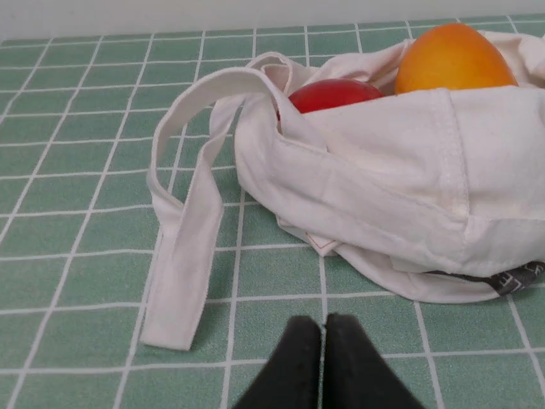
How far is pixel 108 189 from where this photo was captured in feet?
1.26

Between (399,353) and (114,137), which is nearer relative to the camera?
(399,353)

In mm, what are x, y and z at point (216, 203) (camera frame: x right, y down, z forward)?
(-31, 0, 317)

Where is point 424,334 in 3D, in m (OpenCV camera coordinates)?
(0.076, 0.065, 0.280)

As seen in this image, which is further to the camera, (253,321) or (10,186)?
(10,186)

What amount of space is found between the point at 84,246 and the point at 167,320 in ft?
0.29

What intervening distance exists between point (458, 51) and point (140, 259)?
21.0 cm

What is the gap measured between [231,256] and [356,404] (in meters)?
0.25

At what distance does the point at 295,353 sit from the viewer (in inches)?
3.80

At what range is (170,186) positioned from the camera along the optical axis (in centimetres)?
38.0

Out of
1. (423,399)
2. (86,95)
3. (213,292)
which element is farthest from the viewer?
(86,95)

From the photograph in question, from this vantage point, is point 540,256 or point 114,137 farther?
point 114,137

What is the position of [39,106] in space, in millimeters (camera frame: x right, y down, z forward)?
(-181, -77, 466)

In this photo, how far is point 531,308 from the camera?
0.29 m

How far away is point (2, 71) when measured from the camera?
1.684 ft

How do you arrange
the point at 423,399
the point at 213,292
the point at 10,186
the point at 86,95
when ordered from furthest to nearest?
the point at 86,95, the point at 10,186, the point at 213,292, the point at 423,399

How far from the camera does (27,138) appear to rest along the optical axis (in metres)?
0.43

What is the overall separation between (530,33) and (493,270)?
33.8 cm

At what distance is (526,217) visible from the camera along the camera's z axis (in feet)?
0.85

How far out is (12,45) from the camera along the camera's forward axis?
549mm

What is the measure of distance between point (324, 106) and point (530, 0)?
1.154 ft

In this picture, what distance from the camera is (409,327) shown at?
11.23 inches

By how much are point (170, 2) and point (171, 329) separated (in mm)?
365
